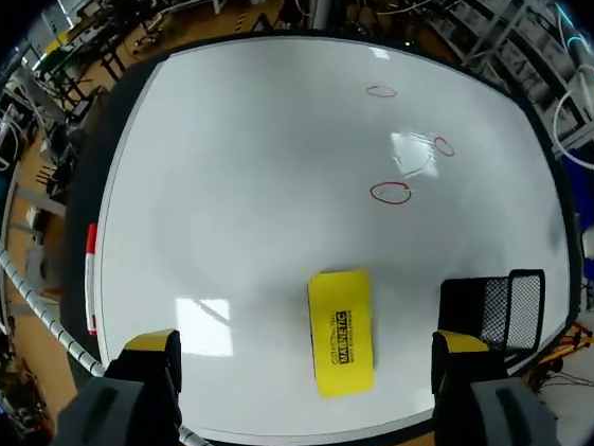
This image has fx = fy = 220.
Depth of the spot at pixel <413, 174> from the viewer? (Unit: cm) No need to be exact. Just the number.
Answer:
23
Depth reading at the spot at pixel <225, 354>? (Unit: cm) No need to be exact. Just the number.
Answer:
18
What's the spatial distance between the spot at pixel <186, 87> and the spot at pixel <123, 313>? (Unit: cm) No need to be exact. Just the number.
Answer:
31
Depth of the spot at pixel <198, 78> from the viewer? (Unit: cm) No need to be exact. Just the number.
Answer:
27
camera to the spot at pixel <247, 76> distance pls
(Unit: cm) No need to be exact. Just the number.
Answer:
26
